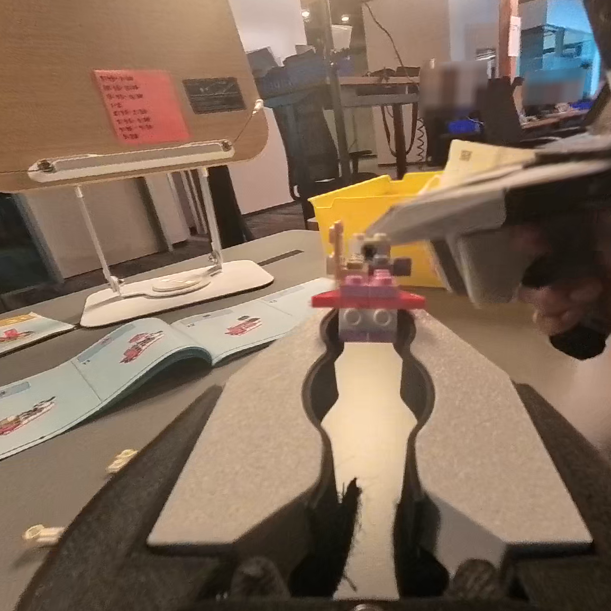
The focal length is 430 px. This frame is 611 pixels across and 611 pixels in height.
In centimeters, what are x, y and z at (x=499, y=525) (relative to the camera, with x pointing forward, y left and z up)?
(5.9, -3.0, -3.4)

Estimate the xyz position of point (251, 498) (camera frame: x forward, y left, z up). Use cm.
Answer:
(7.0, 0.8, -3.2)

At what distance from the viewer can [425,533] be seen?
68 mm

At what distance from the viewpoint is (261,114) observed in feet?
2.016

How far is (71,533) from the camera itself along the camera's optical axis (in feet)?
0.224

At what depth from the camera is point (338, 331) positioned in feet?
0.384

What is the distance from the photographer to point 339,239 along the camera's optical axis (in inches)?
4.91

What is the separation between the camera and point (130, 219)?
4229mm

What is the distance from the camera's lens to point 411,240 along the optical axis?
0.616 feet

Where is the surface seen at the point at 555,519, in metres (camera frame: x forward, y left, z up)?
(0.059, -0.039, -0.034)

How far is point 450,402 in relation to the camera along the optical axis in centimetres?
8.5

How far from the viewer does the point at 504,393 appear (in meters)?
0.085
